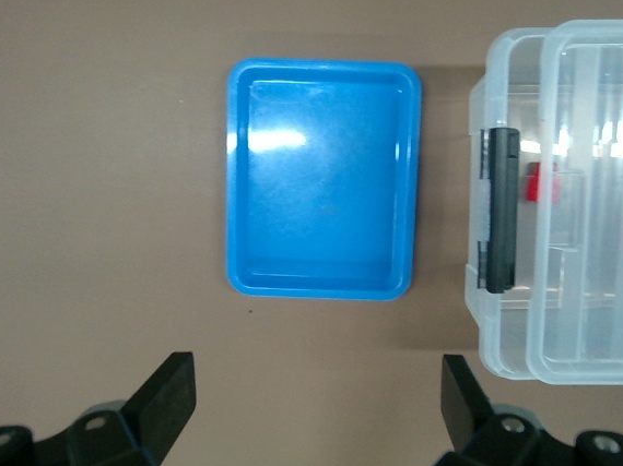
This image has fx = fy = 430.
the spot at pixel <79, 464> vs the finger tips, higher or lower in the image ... Lower.
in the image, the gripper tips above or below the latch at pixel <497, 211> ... Below.
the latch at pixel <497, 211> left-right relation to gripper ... Right.
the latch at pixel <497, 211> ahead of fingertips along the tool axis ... 29.1 cm.
